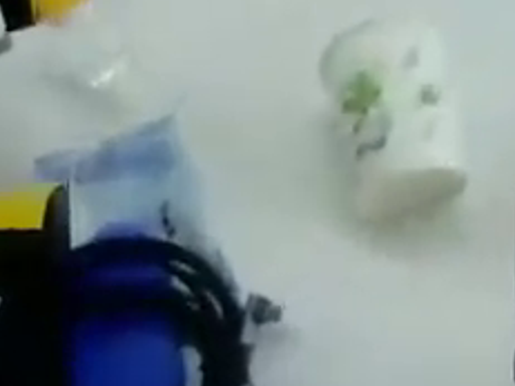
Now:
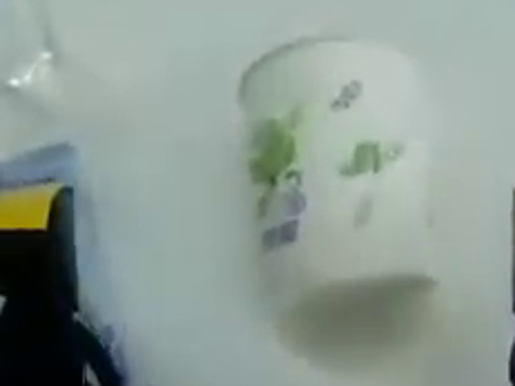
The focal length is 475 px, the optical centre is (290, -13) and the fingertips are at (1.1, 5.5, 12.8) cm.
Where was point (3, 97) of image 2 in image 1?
[89, 93]
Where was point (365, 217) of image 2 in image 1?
[431, 131]
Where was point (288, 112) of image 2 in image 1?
[372, 66]
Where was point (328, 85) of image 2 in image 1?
[397, 49]
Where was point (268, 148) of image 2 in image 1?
[360, 90]
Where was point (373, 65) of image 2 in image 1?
[423, 36]
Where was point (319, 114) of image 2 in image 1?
[395, 66]
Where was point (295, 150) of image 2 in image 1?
[381, 89]
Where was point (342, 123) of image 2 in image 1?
[409, 73]
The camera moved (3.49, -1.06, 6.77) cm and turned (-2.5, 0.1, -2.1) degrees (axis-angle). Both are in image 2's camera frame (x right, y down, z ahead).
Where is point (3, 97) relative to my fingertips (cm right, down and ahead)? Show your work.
In image 1: (89, 93)
Lens distortion: too large to triangulate
Depth: about 25.3 cm
Right of the camera: about -18.0 cm
Down from the camera: about 6.9 cm
From the fingertips = (right, down, depth) - fingertips = (-18.0, 6.9, 25.3) - (1.1, 5.5, 12.8) = (-19.1, 1.4, 12.5) cm
Is that point where the fingertips would close? no
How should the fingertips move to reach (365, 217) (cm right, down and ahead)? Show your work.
In image 1: (431, 131)
Lens distortion: too large to triangulate
Depth: about 11.5 cm
Right of the camera: about 2.0 cm
Down from the camera: about 6.2 cm
From the fingertips = (right, down, depth) - fingertips = (2.0, 6.2, 11.5) - (1.1, 5.5, 12.8) = (0.9, 0.7, -1.3) cm
Is that point where the fingertips would close? yes
